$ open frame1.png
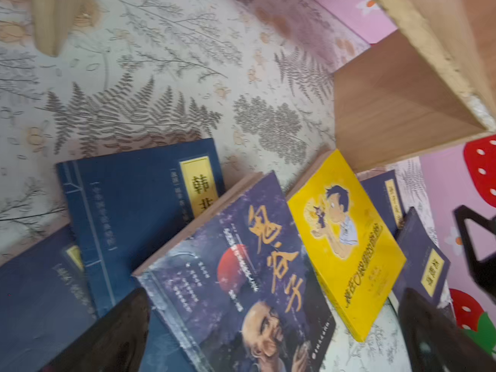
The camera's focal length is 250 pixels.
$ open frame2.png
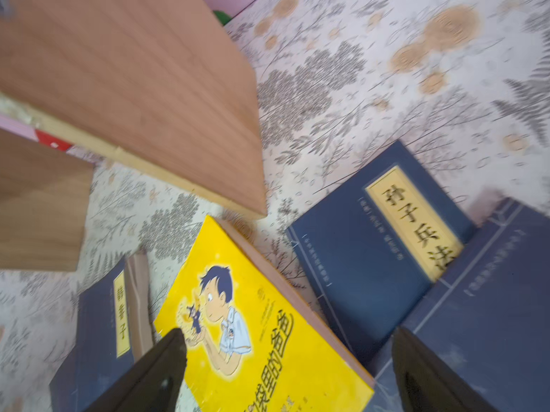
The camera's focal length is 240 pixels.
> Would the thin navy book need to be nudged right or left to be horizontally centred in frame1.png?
Right.
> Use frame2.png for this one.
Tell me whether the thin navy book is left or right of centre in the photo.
Right.
